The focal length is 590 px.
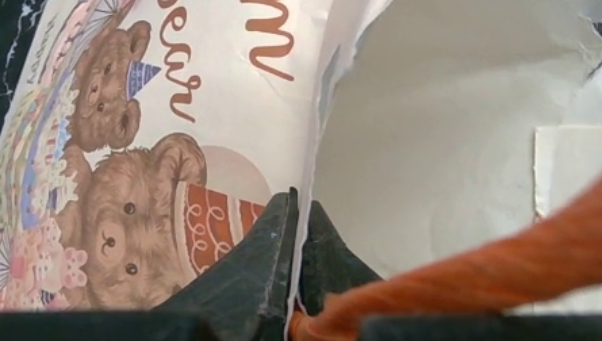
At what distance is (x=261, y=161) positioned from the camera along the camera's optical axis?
0.508 ft

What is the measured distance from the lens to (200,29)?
0.172 metres

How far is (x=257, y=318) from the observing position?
0.240 ft

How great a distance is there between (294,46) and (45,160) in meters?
0.113

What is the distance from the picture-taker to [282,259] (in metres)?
0.100

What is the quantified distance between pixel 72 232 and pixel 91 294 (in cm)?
2.3

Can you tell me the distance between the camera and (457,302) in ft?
0.199

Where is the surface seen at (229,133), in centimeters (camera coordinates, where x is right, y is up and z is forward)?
(-2.0, 1.0, 16.1)

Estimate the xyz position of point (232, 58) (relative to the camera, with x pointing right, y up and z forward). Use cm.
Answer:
(-1.9, 3.2, 16.4)

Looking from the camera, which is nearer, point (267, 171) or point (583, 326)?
point (583, 326)

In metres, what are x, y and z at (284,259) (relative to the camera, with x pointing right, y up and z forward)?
(-0.003, -0.015, 0.100)

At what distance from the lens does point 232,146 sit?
0.160 metres

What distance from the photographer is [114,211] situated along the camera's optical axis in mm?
182

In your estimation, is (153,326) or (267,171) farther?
(267,171)

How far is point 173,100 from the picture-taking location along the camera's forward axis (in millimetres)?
173

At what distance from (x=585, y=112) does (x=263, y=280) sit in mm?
251

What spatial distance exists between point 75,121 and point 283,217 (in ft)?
0.370

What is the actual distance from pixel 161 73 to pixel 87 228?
5.5cm

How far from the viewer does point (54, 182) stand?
20.6 cm

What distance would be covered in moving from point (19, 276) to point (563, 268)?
0.204m
